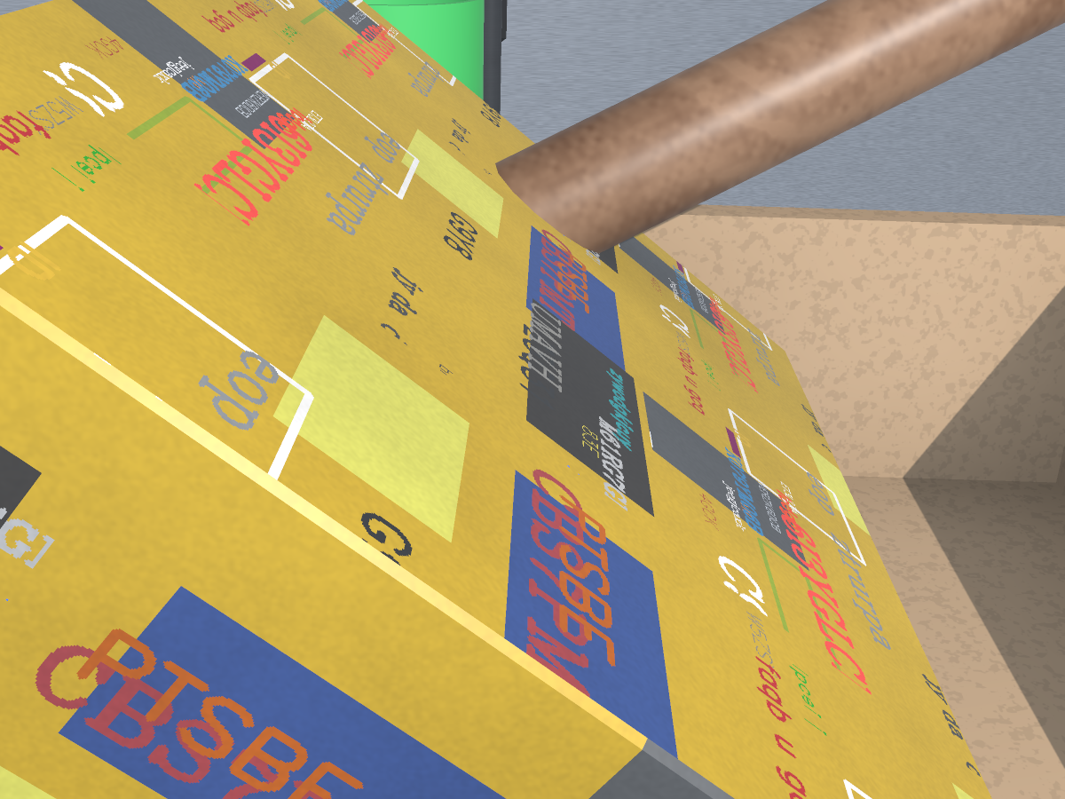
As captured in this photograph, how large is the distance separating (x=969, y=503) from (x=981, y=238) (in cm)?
7.0

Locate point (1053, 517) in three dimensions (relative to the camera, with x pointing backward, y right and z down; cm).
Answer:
(-31.9, 13.5, 3.1)

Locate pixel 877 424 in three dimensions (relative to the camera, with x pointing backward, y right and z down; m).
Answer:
(-0.331, 0.093, 0.007)

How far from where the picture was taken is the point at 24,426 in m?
0.095

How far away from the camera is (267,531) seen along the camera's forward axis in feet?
0.324

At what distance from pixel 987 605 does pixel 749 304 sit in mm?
94

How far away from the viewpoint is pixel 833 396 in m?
0.328

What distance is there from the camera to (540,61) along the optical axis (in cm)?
274.1

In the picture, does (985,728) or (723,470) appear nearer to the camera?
(723,470)

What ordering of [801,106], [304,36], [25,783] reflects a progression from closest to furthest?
[25,783] < [304,36] < [801,106]

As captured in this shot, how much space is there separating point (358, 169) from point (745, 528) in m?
0.074

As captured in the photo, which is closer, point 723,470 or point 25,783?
point 25,783

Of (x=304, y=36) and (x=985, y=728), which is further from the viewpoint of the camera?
(x=985, y=728)

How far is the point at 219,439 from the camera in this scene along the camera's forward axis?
0.317 ft

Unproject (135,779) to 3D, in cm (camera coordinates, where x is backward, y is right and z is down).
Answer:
(-10.9, -3.5, 3.4)

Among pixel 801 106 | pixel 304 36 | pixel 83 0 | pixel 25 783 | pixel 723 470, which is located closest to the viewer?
pixel 25 783

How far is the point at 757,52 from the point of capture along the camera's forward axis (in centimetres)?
23.3

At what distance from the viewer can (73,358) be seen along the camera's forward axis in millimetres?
93

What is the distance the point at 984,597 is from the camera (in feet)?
0.929

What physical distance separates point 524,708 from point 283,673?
0.021 meters

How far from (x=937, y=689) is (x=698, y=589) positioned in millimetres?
56

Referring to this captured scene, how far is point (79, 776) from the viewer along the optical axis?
0.109 m

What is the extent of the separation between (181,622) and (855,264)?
0.801 feet
